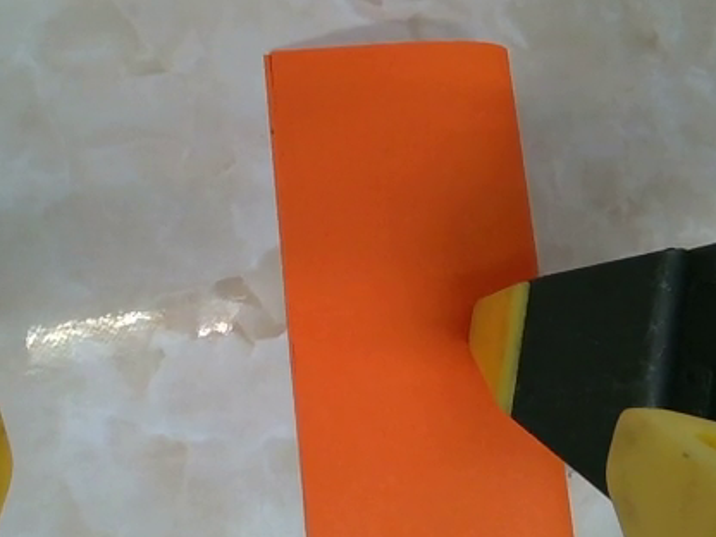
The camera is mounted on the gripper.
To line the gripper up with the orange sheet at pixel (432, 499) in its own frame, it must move 11.2 cm down.
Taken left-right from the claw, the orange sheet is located 3.9 cm to the right.
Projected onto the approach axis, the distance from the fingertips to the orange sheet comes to 8.2 cm.
